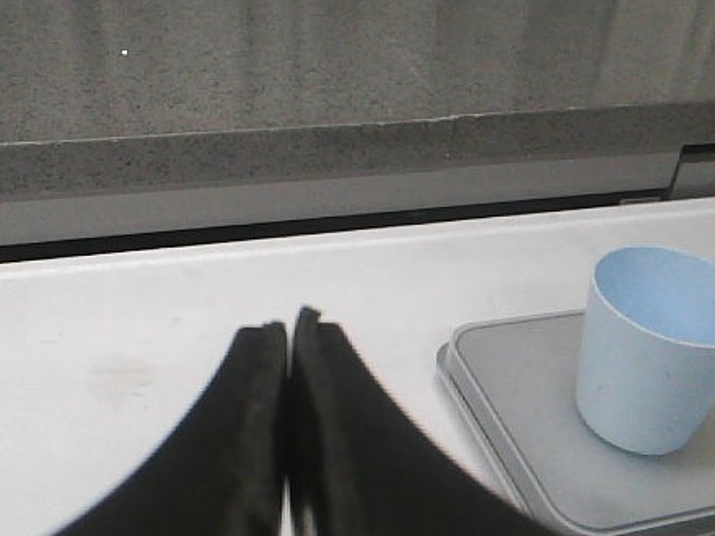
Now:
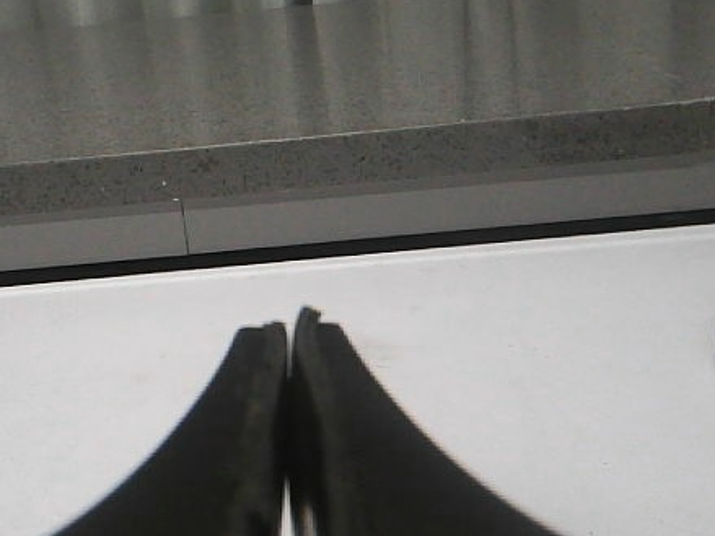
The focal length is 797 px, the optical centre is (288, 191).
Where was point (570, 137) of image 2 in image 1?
[331, 148]
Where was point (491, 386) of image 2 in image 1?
hidden
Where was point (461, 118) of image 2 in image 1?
[231, 123]
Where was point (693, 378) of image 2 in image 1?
[413, 399]
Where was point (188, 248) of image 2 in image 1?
out of view
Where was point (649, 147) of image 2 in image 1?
[399, 158]
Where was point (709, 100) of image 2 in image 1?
[453, 118]
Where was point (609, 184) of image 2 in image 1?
[364, 186]
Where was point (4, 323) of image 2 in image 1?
out of view
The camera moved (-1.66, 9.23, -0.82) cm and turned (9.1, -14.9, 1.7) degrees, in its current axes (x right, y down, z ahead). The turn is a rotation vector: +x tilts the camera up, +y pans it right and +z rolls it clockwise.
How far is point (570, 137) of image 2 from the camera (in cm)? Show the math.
Same point in image 1: (331, 148)
Lens distortion: small
Corrected for the turn = (331, 148) rotated by (-9.1, 14.9, -1.7) degrees = (548, 272)
Parallax in y = 272 - 137 = 135 px
Pixels from centre = 272 - 191 = 81 px
Depth = (focal length * move down - pixels from centre * move ahead) / parallax = (797 * 9.23 - 81 * (-0.82)) / 135 = (7356.31 - (-66.42)) / 135 = 7422.73 / 135 = 55.0 cm
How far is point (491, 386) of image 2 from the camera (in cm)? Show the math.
Same point in image 1: hidden, so can't triangulate
Estimated depth: about 43.3 cm
